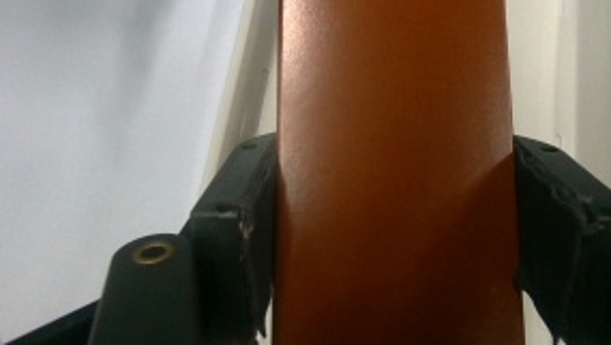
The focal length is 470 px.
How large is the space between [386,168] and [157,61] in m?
0.186

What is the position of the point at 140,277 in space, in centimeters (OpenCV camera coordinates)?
(-2.2, 1.4, 6.5)

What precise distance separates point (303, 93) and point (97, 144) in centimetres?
17.1

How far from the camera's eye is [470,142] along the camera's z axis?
0.289ft

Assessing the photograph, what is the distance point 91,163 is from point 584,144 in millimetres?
257

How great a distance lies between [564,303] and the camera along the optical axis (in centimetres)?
7.2

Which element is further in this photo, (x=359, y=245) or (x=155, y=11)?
(x=155, y=11)

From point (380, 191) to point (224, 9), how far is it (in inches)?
7.67

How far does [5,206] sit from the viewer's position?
222mm

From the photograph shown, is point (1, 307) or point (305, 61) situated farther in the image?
point (1, 307)

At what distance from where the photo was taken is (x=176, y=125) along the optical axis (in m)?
0.237

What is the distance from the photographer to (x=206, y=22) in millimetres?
248

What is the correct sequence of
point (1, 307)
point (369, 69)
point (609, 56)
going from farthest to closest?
point (609, 56) → point (1, 307) → point (369, 69)

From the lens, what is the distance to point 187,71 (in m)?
0.242

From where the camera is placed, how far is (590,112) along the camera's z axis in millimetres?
246

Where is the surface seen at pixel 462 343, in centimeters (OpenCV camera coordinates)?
(2.8, 3.1, 8.3)

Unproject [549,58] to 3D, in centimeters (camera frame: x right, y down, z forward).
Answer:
(14.9, -6.9, 26.8)

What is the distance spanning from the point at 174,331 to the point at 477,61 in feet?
0.240

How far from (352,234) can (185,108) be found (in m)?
0.173

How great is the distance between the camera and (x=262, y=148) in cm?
9.3

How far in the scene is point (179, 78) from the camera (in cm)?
24.1

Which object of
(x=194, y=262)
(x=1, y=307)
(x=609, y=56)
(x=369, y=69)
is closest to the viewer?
(x=194, y=262)
